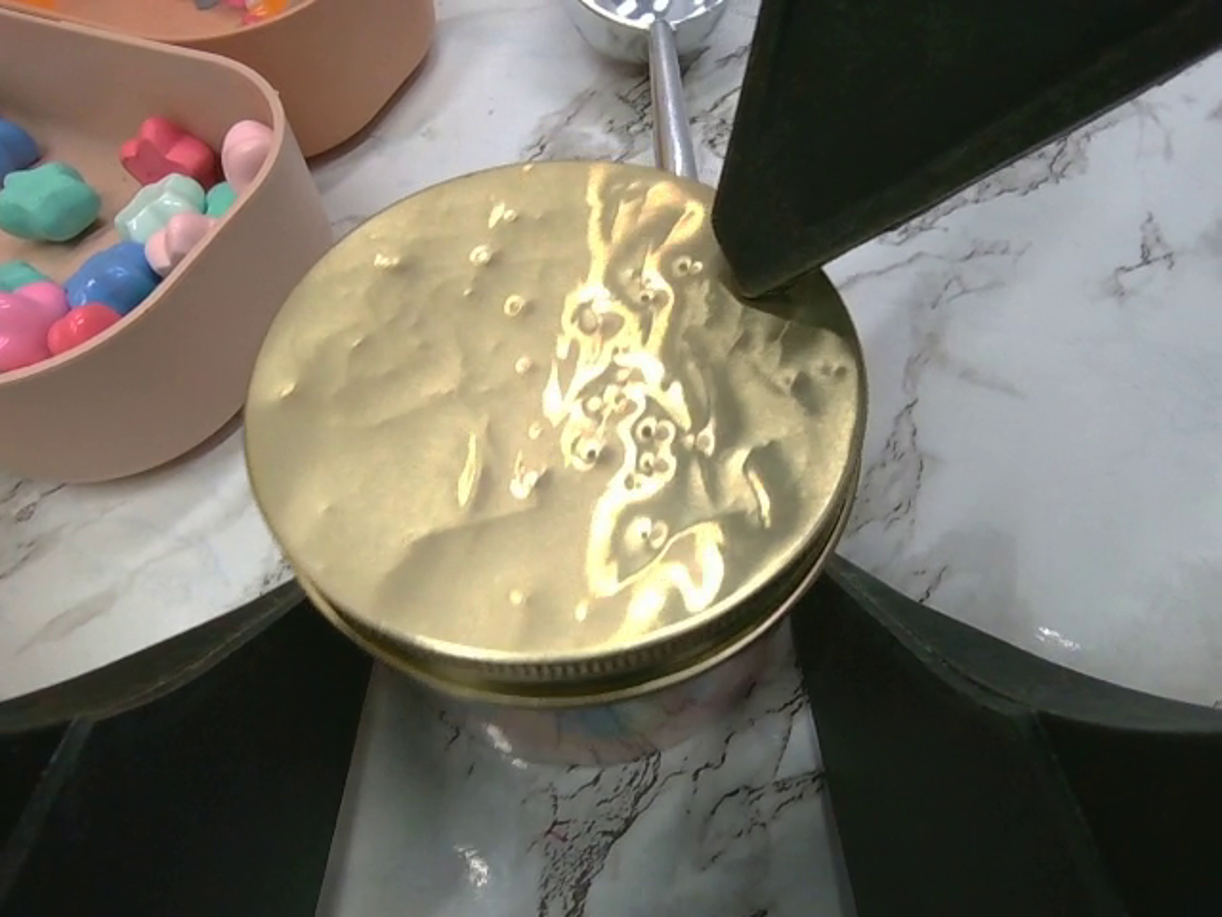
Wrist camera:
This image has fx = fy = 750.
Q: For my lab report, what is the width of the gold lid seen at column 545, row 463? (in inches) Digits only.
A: 3.1
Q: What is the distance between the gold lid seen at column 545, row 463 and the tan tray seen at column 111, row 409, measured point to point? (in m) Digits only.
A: 0.104
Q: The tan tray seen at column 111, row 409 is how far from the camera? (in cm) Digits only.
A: 14.4
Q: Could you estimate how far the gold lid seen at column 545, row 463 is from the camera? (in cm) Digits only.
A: 9.1
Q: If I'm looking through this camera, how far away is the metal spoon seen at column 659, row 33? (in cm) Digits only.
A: 20.3
